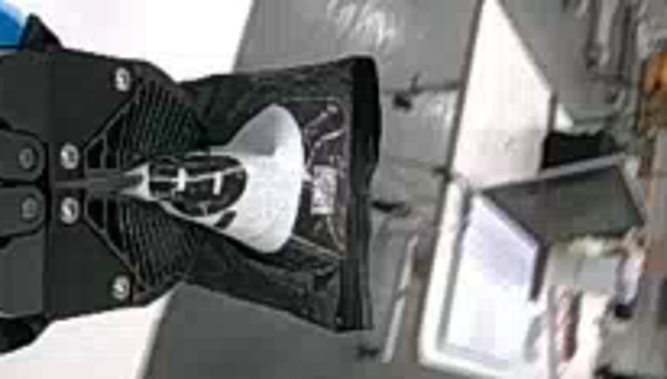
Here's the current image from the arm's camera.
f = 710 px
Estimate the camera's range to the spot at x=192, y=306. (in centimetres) 160 centimeters or so.
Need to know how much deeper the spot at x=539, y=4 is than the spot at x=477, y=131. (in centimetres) by 233 centimeters
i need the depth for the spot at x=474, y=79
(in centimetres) Maybe 109 centimeters.
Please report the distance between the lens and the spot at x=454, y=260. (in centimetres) It's roughly 104 centimeters from the lens.
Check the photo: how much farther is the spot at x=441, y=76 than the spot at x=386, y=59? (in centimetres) Approximately 35 centimeters.
